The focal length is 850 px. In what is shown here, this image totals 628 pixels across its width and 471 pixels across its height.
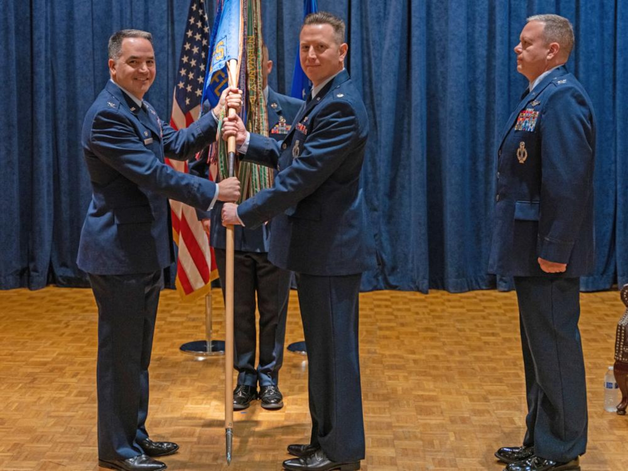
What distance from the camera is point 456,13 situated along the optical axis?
6691mm

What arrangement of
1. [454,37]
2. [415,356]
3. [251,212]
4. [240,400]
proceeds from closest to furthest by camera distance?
[251,212] → [240,400] → [415,356] → [454,37]

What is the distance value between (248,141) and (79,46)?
12.7ft

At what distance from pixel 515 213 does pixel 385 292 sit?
3713mm

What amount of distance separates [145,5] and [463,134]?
2757mm

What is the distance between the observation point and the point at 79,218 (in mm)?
7043

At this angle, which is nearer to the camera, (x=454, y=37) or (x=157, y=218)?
(x=157, y=218)

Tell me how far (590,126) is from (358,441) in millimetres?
1441

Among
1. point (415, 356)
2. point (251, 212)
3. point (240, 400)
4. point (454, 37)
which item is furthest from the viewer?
point (454, 37)

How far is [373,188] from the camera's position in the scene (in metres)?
6.91

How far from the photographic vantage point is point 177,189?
321 cm

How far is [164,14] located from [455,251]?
3016 millimetres

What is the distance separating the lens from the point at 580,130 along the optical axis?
3.00m

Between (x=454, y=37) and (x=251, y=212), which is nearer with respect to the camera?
(x=251, y=212)

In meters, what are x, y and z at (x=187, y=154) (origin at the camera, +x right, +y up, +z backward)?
(-0.55, 0.36, -3.74)

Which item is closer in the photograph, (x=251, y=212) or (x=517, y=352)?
(x=251, y=212)

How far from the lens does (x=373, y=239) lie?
3.29m

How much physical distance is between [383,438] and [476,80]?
3943mm

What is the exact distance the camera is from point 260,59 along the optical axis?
12.9ft

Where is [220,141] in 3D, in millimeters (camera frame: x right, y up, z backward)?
(-442, 446, -4043)

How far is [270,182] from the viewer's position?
14.0 feet

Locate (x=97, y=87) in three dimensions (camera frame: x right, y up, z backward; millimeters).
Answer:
(-1769, 1208, -6953)

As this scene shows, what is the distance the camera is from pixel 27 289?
692 cm
